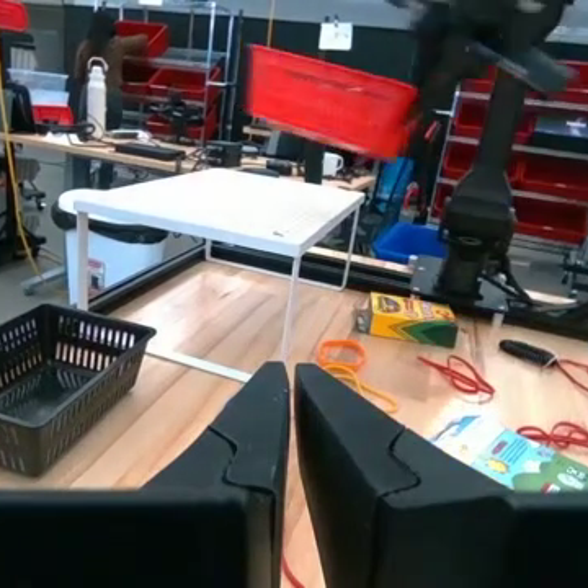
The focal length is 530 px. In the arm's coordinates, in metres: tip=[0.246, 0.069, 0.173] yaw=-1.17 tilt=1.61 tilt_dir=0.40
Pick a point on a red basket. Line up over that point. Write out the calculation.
Red basket: at (335, 105)
Where the gripper would land: below the picture
Offset right in the picture: about 0.064 m
Offset up in the picture: about 0.397 m
Picture right, in the arm's axes = (cos(yaw), sin(yaw)) = (cos(-1.17), sin(-1.17)) = (0.390, -0.921)
Picture up, in the arm's axes = (-sin(yaw), cos(yaw)) = (0.921, 0.390)
Move = offset right * picture right + offset up * picture up = 0.064 * (0.390, -0.921) + 0.397 * (0.921, 0.390) = (0.391, 0.096) m
Target = tip + move = (0.246, 0.069) + (0.391, 0.096) = (0.637, 0.165) m
Distance to move = sqrt(0.391^2 + 0.096^2) = 0.403 m
Lined up before moving (within 0.02 m)? 0.403 >= 0.02, so no
